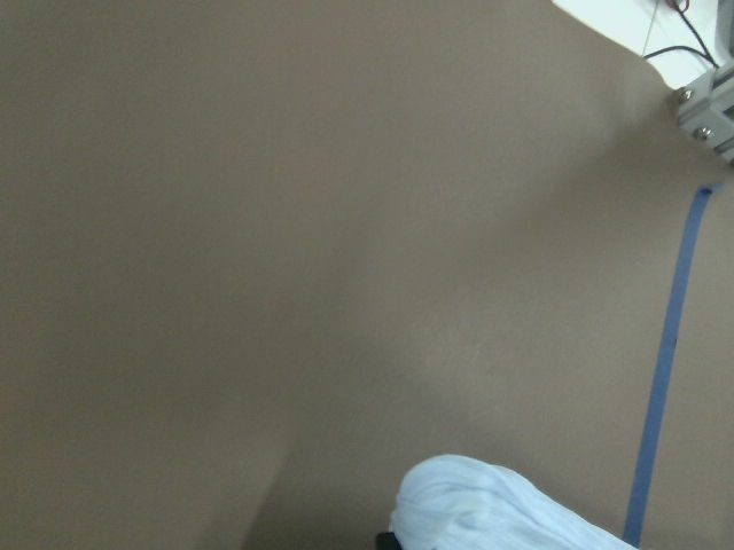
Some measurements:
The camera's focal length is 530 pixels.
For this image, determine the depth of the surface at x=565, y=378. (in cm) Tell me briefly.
Depth: 24.7 cm.
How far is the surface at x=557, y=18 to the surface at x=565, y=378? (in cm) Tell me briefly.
approx 21.3 cm
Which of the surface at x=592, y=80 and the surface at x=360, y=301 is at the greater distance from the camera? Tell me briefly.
My answer is the surface at x=592, y=80.
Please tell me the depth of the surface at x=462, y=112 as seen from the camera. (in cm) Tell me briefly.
27.1 cm from the camera.
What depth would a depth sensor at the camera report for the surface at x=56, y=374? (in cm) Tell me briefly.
Maybe 17.8 cm.
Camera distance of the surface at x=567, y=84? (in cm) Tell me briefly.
30.3 cm from the camera.
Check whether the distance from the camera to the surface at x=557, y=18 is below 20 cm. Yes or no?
no
